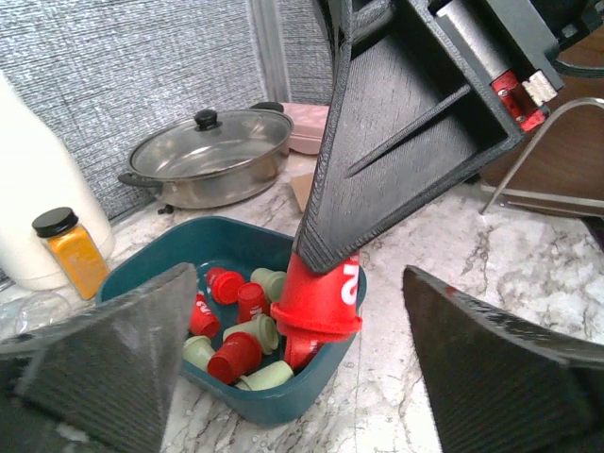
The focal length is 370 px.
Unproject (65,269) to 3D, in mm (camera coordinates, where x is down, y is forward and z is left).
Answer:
(47, 415, 268)

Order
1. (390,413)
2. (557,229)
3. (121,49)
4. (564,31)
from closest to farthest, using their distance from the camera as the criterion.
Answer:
(564,31), (390,413), (557,229), (121,49)

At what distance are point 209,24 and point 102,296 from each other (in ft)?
1.90

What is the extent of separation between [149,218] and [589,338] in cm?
57.1

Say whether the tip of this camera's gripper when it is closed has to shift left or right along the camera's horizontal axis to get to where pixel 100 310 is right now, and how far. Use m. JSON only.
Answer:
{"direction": "left", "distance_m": 0.047}

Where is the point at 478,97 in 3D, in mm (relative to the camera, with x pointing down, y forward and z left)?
(-43, 120, -58)

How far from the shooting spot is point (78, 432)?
7.6cm

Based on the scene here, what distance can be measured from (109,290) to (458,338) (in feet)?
1.17

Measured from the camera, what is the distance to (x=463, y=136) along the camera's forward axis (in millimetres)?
133

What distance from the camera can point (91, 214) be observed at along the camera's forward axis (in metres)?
0.48

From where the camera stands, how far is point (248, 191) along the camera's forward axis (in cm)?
55.5

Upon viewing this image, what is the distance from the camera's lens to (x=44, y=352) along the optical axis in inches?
2.61

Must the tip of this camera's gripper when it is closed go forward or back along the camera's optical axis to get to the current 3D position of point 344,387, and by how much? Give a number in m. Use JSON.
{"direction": "forward", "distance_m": 0.161}

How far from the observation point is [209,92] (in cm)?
74.3

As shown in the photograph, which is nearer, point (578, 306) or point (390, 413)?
point (390, 413)

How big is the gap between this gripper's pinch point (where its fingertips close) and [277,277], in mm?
231

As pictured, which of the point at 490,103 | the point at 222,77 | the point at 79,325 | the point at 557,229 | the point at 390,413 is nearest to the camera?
the point at 79,325

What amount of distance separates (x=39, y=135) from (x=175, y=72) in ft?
1.07

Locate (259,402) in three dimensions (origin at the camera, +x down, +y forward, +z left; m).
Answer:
(0.116, 0.245, 0.028)

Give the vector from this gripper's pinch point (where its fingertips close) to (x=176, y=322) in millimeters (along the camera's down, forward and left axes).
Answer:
(14, -23, 37)

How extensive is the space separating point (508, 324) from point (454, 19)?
9.6 cm

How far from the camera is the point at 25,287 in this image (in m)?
0.47

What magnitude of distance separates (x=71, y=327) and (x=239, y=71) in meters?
0.79

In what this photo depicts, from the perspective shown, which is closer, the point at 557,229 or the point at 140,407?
the point at 140,407

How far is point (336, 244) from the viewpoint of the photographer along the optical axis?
0.456 ft

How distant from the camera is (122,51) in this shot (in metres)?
0.60

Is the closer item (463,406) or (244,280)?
(463,406)
